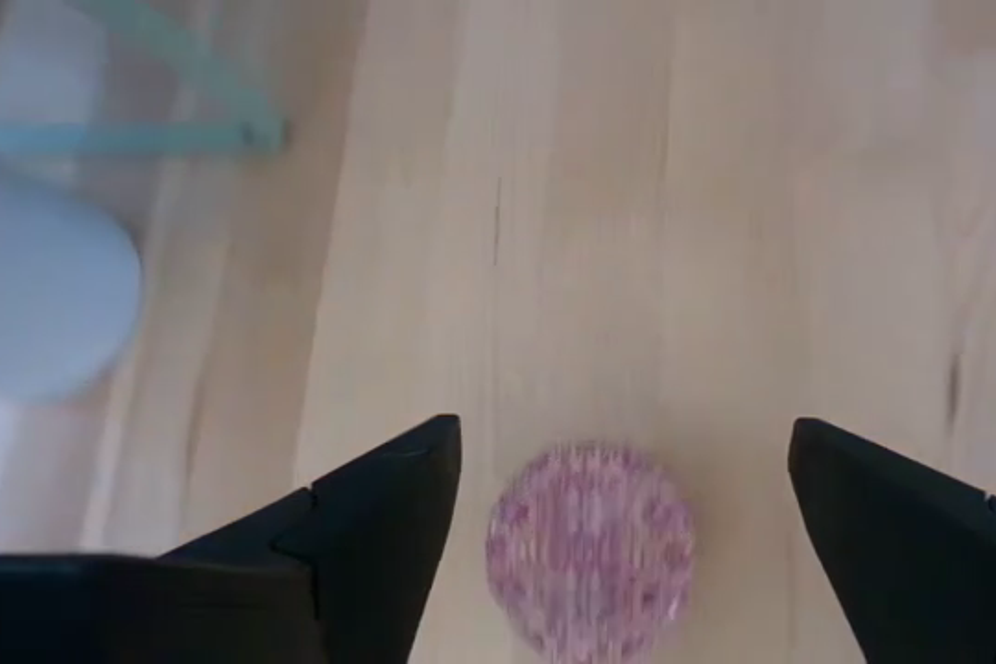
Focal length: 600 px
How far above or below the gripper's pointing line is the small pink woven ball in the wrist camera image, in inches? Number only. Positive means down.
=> +2.1
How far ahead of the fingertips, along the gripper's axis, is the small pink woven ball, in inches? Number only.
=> 2.5
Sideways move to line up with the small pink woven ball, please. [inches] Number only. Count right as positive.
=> -0.1
